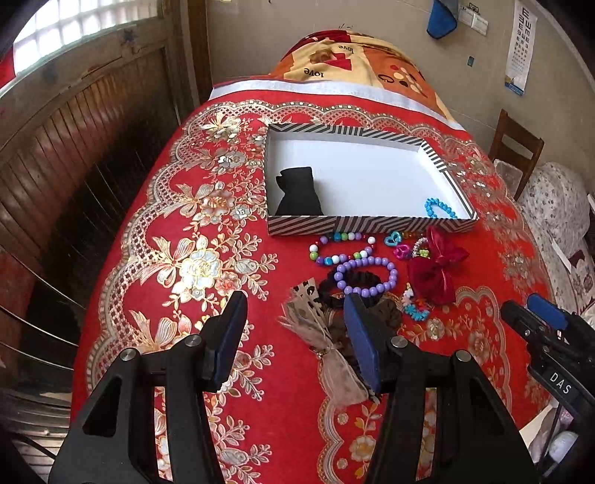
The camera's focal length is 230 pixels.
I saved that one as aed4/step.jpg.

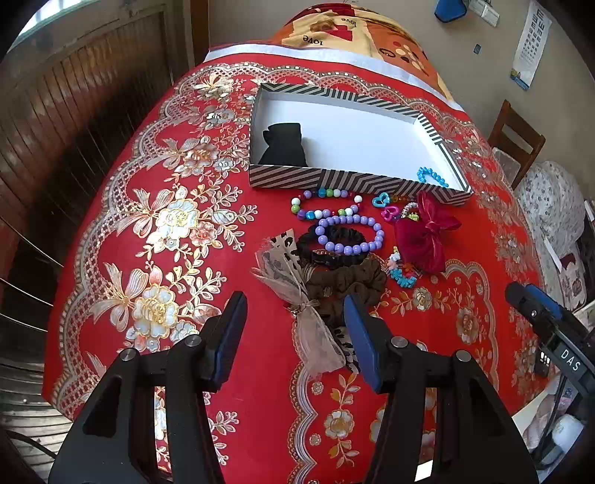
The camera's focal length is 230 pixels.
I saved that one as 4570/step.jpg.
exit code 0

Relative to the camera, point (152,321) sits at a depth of 17.7 centimeters.
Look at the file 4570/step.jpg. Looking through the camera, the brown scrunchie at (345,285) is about 19.9 centimeters away.
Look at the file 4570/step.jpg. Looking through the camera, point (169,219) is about 22.8 centimeters away.
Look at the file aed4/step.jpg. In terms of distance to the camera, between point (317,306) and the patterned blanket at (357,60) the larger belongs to the patterned blanket at (357,60).
